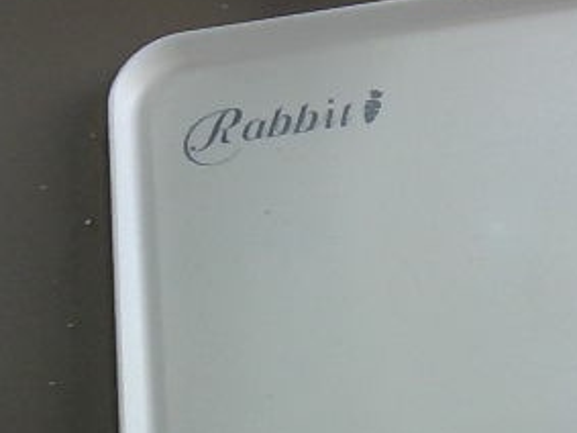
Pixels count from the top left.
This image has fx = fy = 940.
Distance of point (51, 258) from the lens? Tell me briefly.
395mm or so.
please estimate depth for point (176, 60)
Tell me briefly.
About 439mm from the camera.
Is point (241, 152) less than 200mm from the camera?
no
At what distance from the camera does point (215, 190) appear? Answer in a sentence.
I'd say 398mm.
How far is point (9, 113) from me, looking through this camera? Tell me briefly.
Roughly 441mm.
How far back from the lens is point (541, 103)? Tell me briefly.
395mm, roughly.
